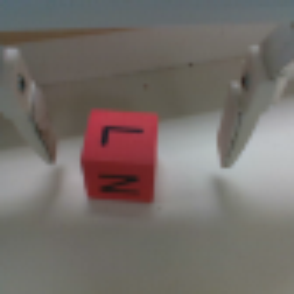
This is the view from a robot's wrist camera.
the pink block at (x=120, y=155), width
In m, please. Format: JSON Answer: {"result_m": 0.034}
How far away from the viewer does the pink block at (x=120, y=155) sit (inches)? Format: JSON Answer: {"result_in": 6.6}
